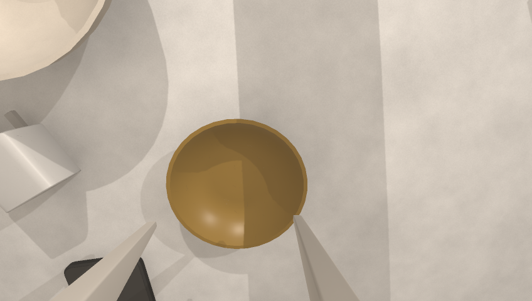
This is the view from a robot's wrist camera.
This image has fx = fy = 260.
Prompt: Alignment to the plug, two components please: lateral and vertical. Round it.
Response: left by 0.13 m, up by 0.03 m

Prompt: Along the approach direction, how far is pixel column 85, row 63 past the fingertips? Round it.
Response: about 0.06 m

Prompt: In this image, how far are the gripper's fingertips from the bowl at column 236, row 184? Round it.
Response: about 0.06 m

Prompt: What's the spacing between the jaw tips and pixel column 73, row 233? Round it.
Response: about 0.17 m

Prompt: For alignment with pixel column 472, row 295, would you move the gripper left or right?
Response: right

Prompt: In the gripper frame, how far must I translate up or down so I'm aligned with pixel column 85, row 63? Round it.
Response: up by 0.10 m

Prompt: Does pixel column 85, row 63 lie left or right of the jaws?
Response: left

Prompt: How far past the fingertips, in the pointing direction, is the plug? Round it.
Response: about 0.03 m

